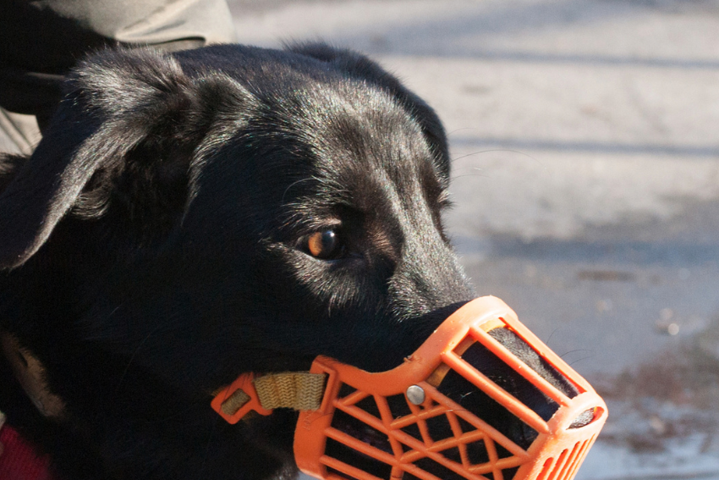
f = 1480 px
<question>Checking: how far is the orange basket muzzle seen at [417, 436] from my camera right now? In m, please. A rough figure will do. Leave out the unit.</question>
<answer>0.55</answer>
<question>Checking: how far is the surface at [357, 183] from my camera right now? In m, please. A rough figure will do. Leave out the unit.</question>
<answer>0.57</answer>
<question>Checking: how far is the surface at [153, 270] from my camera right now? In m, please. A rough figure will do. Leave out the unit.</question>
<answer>0.57</answer>
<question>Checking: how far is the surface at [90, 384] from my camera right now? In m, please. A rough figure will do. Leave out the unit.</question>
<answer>0.59</answer>
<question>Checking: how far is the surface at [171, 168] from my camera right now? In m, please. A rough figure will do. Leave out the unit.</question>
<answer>0.58</answer>
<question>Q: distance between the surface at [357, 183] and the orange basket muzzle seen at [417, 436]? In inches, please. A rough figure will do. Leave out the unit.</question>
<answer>4</answer>
